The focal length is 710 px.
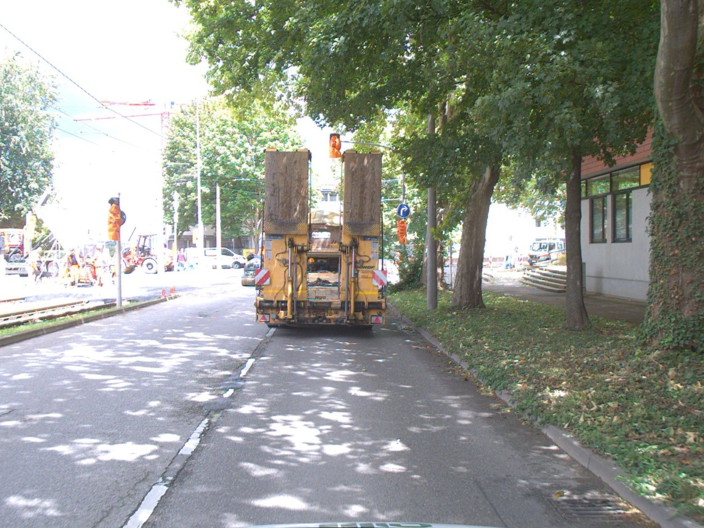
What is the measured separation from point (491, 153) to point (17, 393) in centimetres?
790

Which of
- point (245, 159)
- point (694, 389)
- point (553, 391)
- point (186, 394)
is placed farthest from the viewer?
point (245, 159)

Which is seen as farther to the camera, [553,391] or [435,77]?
[435,77]

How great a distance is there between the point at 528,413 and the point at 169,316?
12.5 m

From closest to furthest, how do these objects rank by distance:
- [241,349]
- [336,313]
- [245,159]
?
1. [241,349]
2. [336,313]
3. [245,159]

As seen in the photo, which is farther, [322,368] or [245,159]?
[245,159]

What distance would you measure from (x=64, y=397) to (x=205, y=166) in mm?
53327

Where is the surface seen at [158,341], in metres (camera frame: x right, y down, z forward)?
(-3.49, 1.33, 12.73)

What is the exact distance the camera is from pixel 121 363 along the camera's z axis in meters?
10.1

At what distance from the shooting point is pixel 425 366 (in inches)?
410

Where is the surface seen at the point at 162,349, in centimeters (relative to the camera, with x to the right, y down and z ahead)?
(-313, 135, 1167)

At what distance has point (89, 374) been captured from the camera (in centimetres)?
905

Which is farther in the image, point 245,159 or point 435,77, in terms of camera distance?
point 245,159

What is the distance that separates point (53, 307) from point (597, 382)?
18750mm

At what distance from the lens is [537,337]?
11.1 metres

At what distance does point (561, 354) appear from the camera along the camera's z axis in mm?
9044

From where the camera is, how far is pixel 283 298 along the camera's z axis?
527 inches

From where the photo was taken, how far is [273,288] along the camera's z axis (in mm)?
13339

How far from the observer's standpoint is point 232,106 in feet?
87.8

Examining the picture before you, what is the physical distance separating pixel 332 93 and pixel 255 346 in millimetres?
4607

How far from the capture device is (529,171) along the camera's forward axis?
10028 millimetres

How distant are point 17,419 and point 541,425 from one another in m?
4.84

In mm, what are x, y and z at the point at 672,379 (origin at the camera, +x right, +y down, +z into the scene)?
(3131, 1080, 7017)
